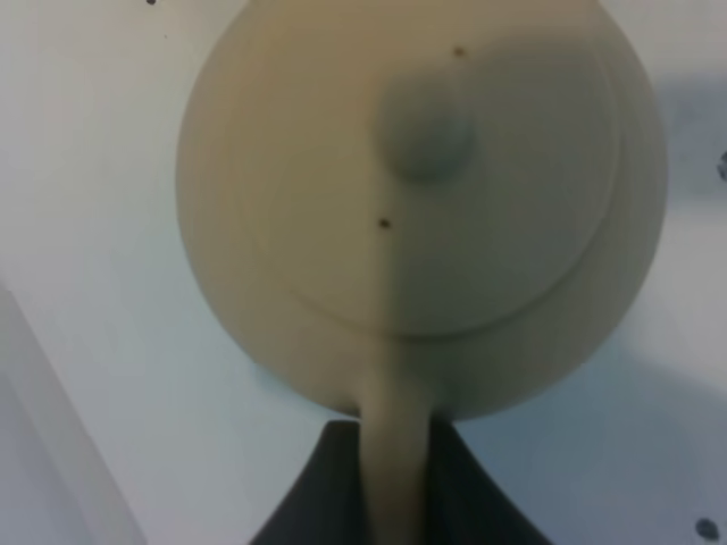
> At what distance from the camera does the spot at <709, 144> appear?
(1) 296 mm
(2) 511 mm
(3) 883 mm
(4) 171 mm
4
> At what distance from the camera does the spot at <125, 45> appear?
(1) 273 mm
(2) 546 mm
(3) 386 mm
1
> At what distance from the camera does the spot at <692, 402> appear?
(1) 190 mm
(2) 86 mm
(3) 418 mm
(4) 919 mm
1
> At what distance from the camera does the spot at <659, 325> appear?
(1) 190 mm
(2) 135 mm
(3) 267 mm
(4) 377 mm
1
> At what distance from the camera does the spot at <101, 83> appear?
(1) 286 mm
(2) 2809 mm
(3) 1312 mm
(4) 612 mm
1
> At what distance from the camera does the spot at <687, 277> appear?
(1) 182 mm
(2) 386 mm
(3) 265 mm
1
